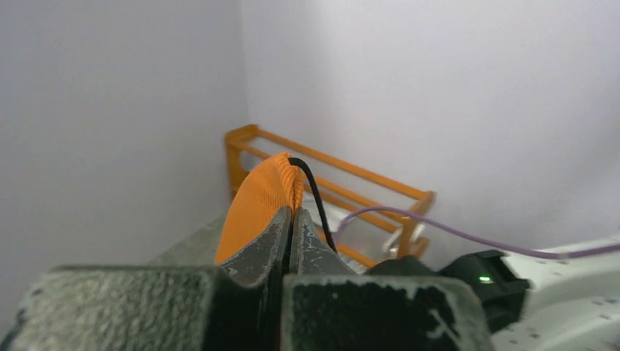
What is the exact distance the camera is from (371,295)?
33mm

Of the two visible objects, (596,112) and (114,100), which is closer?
(596,112)

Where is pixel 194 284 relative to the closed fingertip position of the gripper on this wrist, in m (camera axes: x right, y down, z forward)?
(-0.006, -0.006, -0.116)

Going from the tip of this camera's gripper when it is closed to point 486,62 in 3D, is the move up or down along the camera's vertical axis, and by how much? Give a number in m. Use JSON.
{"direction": "up", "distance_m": 0.224}

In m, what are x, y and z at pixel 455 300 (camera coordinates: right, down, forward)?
(0.015, 0.013, 0.033)

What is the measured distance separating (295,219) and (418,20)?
0.60m

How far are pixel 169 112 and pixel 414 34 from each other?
0.56 m

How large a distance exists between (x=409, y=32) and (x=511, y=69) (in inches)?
7.66

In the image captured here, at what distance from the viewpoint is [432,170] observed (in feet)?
2.31

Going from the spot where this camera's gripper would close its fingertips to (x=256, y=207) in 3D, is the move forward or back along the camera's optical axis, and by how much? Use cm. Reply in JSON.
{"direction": "forward", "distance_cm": 2.1}

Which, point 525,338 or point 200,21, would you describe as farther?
point 200,21

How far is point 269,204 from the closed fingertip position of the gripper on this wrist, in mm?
18

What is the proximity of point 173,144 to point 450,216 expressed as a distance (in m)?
0.69

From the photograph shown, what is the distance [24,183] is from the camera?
1.808ft

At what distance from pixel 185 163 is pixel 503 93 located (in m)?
0.73

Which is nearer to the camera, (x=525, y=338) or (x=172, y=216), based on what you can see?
(x=525, y=338)

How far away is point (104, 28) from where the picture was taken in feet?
1.91

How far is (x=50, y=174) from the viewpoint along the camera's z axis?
0.58 m

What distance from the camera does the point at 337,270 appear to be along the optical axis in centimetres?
7.8

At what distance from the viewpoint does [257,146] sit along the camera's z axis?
815 millimetres

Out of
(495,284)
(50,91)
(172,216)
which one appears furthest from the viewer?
(172,216)

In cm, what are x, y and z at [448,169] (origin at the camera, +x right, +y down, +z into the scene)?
(30.3, -1.8, 68.4)

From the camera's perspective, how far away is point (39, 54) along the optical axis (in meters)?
0.52

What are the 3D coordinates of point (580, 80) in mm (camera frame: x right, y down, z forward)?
(435, -155, 500)

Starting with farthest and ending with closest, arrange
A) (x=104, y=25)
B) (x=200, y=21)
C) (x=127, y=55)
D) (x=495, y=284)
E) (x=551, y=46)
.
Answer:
1. (x=200, y=21)
2. (x=127, y=55)
3. (x=104, y=25)
4. (x=551, y=46)
5. (x=495, y=284)

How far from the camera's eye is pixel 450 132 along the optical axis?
649mm

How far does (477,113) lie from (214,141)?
0.65 metres
